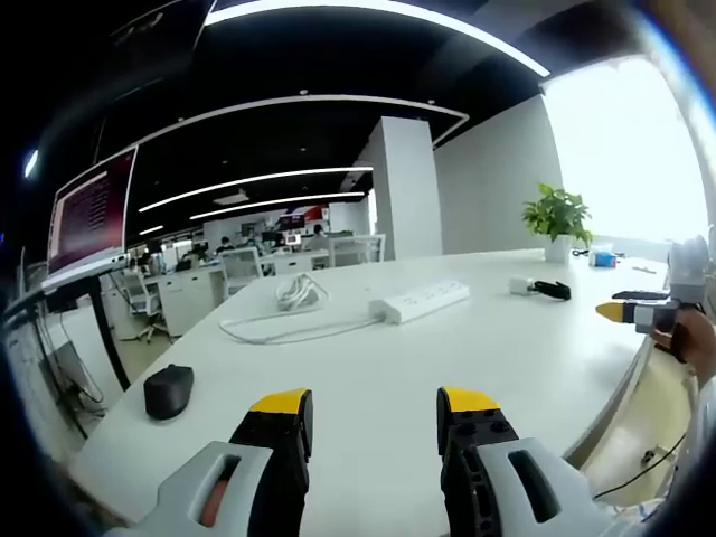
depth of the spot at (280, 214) about 480 cm
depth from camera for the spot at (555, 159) about 166 cm
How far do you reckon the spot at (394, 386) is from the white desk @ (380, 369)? about 4 cm
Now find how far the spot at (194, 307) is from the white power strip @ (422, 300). about 273 cm
